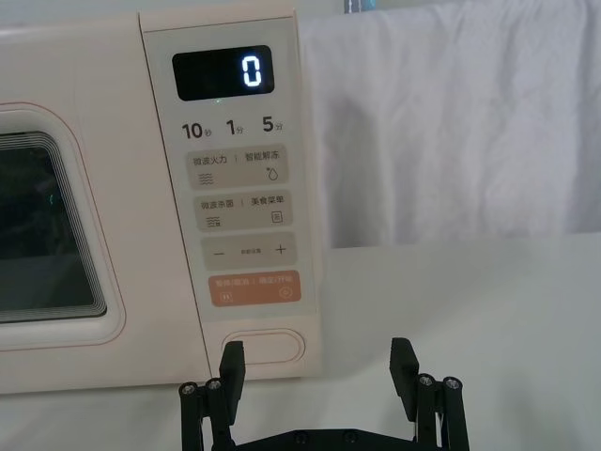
<question>Estimate the distance between the camera and pixel (153, 372). I need it in cm.</question>
<answer>26.6 centimeters</answer>
<question>How far into the scene is pixel (516, 141), counting from the camera? I need it in cm.</question>
<answer>53.6 centimeters</answer>
<question>In terms of distance to the camera, which is greater: pixel (109, 102) or the button located at (264, 347)?</question>
<answer>The button located at (264, 347)</answer>
<question>How far off is pixel (445, 274) from whoever took this picture? I need it in cm.</question>
<answer>41.1 centimeters</answer>
<question>Say the depth of pixel (323, 306). I need it in cm.</question>
<answer>37.0 centimeters</answer>
